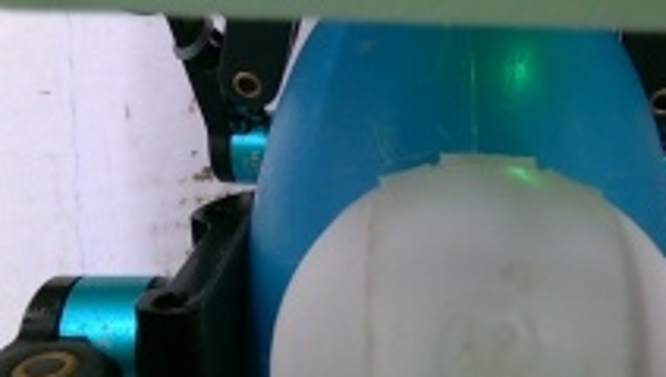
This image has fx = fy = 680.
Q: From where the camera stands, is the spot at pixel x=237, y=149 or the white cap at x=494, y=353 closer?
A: The white cap at x=494, y=353
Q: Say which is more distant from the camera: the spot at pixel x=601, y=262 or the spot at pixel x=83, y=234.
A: The spot at pixel x=83, y=234
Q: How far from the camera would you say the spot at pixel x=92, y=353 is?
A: 75 mm
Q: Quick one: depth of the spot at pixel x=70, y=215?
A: 321 mm
